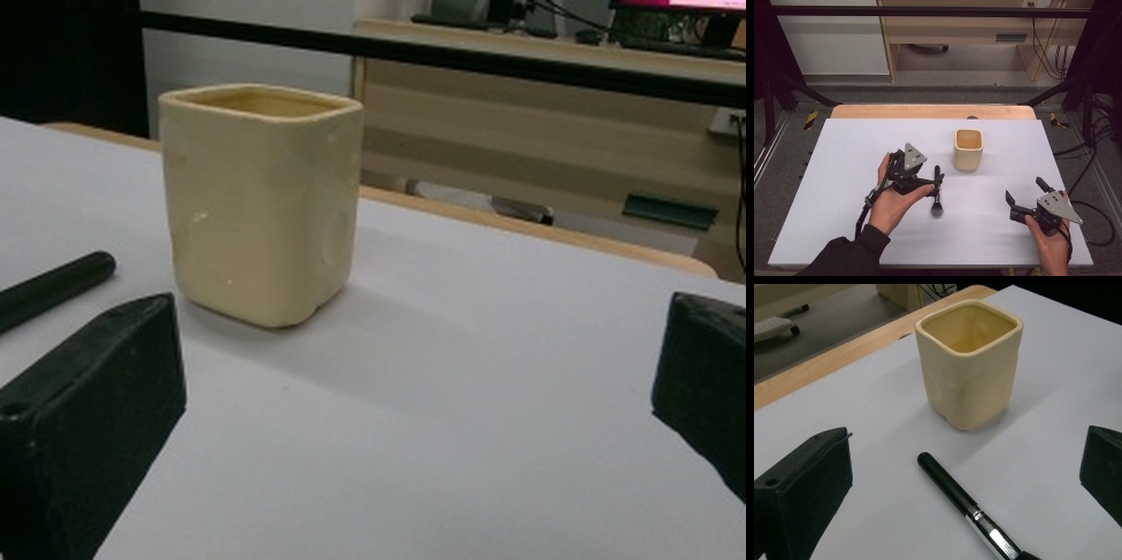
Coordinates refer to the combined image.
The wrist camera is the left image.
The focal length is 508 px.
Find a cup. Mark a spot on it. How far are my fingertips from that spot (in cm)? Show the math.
Where the fingertips would meet: at (413, 318), depth: about 11.2 cm
Cup: at (262, 204), depth: about 22.6 cm
Forward = object depth - fingertip depth = 22.6 - 11.2 = 11.4 cm
Right of the fingertips: about -5.8 cm
Down from the fingertips: about -4.3 cm
Straight-line distance = sqrt(forward^2 + right^2 + down^2) = sqrt(11.4^2 + (-5.8)^2 + (-4.3)^2) = 13.5 cm
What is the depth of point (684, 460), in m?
0.211
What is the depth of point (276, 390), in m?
0.227
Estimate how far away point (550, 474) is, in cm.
19.9
